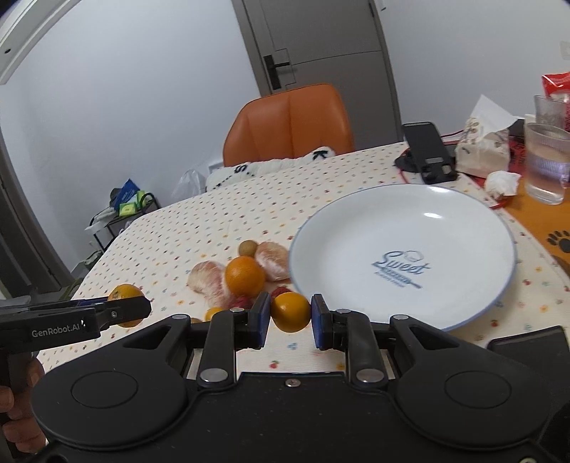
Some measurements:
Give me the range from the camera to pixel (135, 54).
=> around 128cm
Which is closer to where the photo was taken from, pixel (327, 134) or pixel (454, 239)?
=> pixel (454, 239)
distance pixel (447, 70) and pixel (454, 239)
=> around 111cm
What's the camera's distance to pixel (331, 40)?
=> around 134cm
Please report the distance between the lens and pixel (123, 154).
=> around 165cm
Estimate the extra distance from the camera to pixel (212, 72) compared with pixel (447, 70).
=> around 56cm
